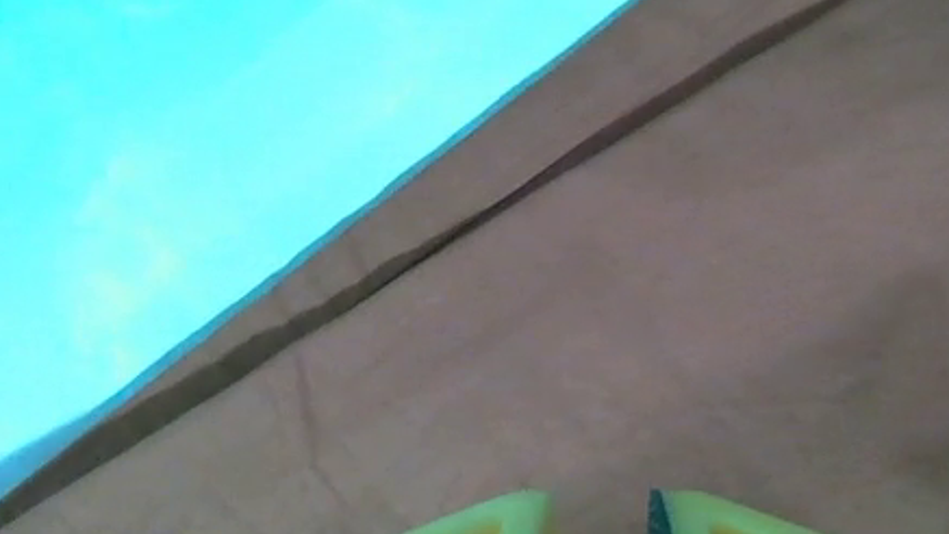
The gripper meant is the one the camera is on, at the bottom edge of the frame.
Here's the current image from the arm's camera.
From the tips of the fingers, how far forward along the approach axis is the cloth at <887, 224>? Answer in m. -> about 0.097m
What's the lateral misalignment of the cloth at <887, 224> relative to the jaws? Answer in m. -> right 0.062m
